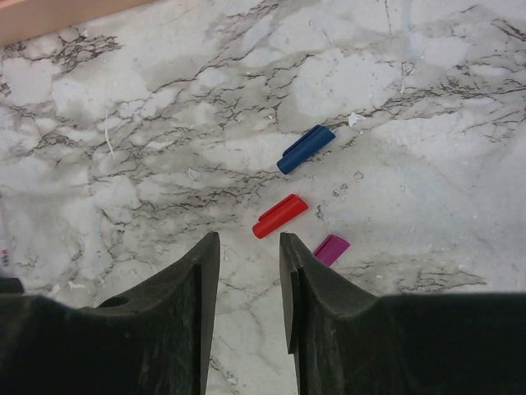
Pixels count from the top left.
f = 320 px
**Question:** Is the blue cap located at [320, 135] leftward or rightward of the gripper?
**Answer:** right

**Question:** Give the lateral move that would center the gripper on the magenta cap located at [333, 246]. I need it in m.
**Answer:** right 0.053 m

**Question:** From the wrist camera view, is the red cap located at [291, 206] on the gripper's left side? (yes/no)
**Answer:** no

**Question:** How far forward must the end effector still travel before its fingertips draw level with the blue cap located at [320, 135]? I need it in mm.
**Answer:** 81 mm

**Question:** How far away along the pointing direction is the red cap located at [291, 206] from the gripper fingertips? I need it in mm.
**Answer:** 54 mm

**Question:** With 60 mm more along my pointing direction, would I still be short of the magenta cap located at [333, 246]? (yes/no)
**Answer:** no

